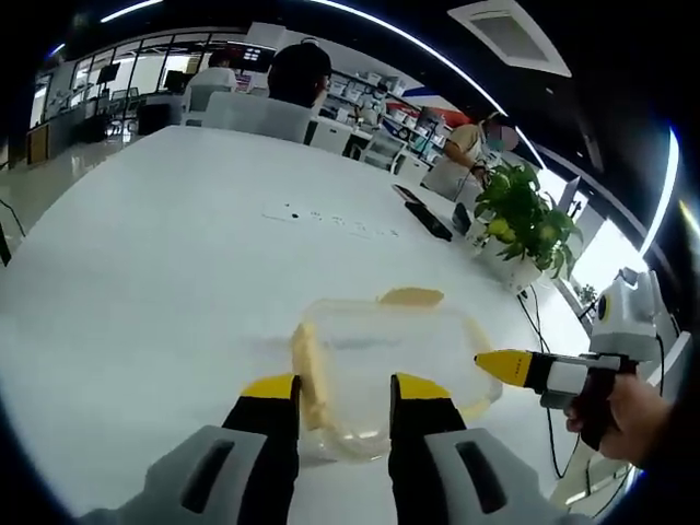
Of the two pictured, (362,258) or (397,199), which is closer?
(362,258)

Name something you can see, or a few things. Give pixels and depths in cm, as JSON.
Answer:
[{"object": "yellow latch", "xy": [307, 371], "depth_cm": 11.6}, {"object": "container", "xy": [388, 366], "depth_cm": 20.5}, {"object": "white table", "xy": [164, 284], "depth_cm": 17.9}, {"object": "potted plant", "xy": [526, 223], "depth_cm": 44.5}]

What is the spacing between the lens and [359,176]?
710mm

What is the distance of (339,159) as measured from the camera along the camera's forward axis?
81.6 centimetres

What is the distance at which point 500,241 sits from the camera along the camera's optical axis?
51.8 cm

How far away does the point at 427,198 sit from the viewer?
2.935 feet

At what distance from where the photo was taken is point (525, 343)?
14.70 inches

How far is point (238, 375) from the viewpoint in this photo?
0.510 feet

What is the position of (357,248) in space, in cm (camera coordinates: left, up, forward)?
(-1.7, 3.5, 36.5)

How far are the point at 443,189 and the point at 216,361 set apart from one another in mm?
1571

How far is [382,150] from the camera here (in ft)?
9.159

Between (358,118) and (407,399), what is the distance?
4756mm

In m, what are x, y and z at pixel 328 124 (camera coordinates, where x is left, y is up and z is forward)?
(0.215, 1.790, 2.409)

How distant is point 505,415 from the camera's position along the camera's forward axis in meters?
0.216

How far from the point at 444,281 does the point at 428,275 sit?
0.041m

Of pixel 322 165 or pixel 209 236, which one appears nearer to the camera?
pixel 209 236

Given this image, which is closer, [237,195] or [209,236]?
[209,236]

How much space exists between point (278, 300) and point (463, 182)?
1416mm
